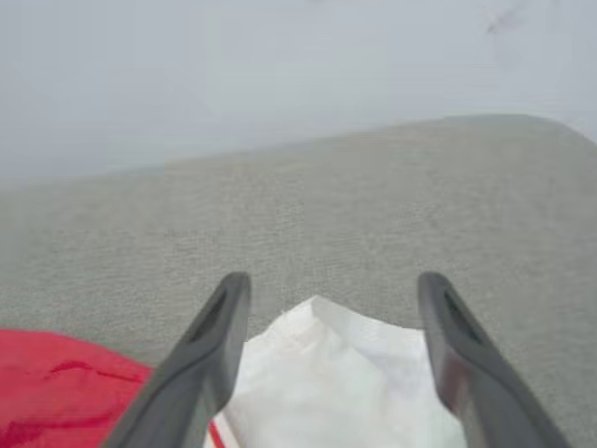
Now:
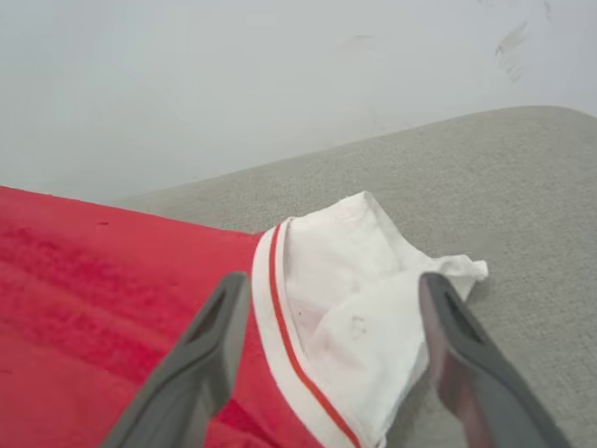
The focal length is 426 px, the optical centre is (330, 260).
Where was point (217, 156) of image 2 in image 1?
[135, 130]
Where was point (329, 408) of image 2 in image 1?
out of view
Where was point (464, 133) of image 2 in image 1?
[432, 154]
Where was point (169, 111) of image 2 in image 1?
[69, 71]
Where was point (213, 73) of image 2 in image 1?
[125, 26]
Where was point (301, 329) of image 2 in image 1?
out of view
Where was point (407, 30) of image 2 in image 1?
out of view
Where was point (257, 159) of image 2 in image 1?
[186, 137]
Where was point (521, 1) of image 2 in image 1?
out of view
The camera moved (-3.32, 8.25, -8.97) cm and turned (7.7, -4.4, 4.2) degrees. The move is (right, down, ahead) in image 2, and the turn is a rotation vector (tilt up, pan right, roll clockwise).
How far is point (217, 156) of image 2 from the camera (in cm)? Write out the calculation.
Match in image 1: (135, 130)
Lens distortion: small
With the camera's turn undone = (135, 130) rotated by (-7.7, 4.4, -4.2) degrees = (172, 206)
Shift in y = 206 - 156 = 50 px
Pixels from centre = 206 - 260 = -54 px
Depth = (focal length * move down - pixels from centre * move ahead) / shift = (426 * 8.25 - (-54) * (-8.97)) / 50 = (3514.5 - 484.38) / 50 = 3030.12 / 50 = 60.6 cm
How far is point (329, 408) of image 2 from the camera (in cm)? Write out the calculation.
Match in image 1: out of view, so can't triangulate
Depth ≈ 17.8 cm
